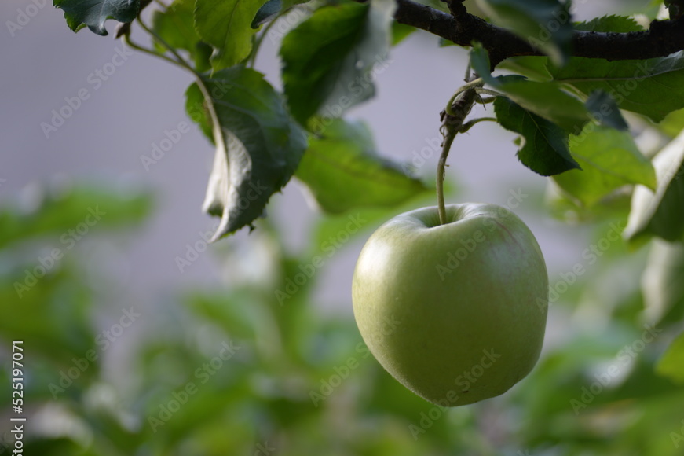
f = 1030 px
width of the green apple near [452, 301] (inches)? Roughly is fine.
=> Roughly 3 in.
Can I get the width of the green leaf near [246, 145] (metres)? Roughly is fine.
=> That'd be about 0.03 m.
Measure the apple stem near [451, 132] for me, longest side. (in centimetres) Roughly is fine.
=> Probably 5 cm.
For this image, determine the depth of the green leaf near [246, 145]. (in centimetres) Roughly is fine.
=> Maybe 38 cm.
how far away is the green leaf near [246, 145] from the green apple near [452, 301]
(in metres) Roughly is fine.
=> Just about 0.10 m.
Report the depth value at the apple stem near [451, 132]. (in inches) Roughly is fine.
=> I'd estimate 14 in.
